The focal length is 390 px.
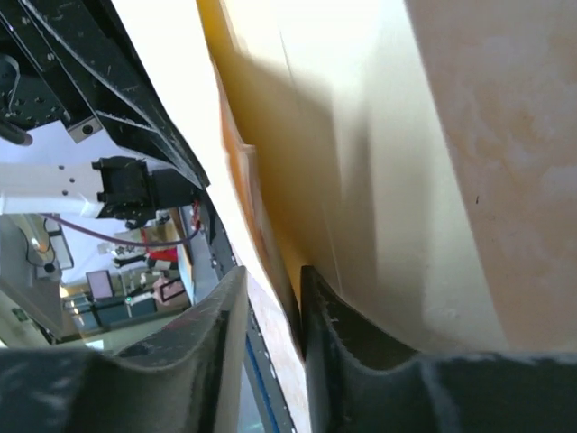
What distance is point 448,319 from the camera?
0.136 meters

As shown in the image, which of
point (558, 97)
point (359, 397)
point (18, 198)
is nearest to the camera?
point (359, 397)

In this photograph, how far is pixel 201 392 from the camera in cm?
6.2

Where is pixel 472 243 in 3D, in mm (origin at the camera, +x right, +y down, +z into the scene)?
(56, 8, 119)

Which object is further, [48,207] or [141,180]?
[141,180]

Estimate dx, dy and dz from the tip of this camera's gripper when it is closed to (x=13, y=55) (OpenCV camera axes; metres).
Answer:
(-0.182, -0.131, 0.113)

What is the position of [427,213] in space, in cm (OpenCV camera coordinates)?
(4.8, -0.1, 13.6)

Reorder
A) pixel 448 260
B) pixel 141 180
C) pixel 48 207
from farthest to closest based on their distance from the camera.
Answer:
1. pixel 141 180
2. pixel 48 207
3. pixel 448 260

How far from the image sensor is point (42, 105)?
0.973 feet

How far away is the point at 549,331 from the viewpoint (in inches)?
3.95

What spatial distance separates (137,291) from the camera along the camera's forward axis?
3.594 metres

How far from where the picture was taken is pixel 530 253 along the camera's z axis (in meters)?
0.102

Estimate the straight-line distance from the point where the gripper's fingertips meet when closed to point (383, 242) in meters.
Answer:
0.049

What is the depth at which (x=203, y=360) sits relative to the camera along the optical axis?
0.067m

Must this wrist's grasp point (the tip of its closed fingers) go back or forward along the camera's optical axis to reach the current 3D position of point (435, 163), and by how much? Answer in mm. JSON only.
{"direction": "back", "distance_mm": 21}

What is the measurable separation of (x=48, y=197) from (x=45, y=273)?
2.001 feet

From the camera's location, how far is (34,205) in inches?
18.57

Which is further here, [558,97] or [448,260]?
[448,260]

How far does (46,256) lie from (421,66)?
3.486 feet

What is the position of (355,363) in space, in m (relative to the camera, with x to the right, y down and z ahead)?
(0.011, 0.023, 0.062)

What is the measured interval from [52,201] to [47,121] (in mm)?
205

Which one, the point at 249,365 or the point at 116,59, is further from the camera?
the point at 249,365

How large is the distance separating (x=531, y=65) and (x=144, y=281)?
3.810 metres

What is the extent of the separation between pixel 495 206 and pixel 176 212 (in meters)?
0.862

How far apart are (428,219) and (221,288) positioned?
0.244 ft

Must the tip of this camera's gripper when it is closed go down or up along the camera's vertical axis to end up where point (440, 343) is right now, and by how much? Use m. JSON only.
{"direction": "down", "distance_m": 0.025}

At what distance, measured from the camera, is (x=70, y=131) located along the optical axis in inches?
9.07
